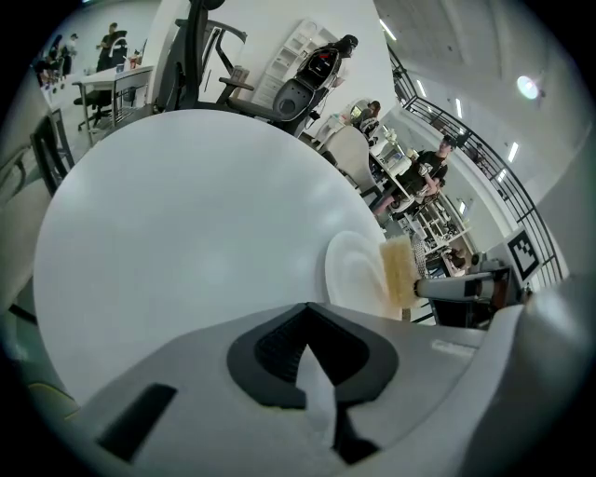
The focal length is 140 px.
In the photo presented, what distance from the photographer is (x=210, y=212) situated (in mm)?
107

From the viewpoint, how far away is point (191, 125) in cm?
13.7

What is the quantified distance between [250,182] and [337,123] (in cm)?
302.0

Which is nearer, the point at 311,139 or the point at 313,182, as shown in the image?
the point at 313,182

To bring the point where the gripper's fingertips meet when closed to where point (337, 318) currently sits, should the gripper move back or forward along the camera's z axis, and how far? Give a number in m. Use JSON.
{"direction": "back", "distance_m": 0.033}

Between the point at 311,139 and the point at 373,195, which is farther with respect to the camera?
the point at 311,139

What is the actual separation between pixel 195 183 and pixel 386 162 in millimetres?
1338

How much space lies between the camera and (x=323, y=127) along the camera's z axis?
95.63 inches

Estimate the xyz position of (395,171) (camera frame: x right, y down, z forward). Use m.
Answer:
(0.732, -0.516, 0.942)

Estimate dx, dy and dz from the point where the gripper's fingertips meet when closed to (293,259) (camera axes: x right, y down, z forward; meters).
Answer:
(-0.016, -0.033, 0.018)

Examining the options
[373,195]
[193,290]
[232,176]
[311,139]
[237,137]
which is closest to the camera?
[193,290]

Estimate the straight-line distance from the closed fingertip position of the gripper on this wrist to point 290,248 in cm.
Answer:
5.2

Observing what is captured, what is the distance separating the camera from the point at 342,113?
2.204 m

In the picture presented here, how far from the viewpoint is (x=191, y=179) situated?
0.368 ft

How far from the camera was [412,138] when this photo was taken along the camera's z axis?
131.92 inches

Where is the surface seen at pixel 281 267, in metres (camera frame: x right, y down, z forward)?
(-0.018, 0.026, 0.116)

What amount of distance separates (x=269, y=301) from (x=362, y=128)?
3.152 metres

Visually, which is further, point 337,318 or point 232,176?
point 232,176

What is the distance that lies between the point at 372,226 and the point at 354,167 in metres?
0.744

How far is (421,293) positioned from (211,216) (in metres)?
0.242

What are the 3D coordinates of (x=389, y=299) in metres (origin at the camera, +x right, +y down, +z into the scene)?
(0.131, 0.095, 0.183)

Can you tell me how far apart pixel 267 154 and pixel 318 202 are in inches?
4.39

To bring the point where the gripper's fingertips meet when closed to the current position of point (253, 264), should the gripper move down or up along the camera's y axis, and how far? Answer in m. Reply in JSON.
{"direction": "up", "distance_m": 0.032}

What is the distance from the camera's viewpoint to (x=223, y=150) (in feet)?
0.502

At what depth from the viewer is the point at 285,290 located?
108 millimetres

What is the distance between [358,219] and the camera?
0.256 m

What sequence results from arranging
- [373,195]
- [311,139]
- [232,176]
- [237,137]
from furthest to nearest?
[311,139], [373,195], [237,137], [232,176]
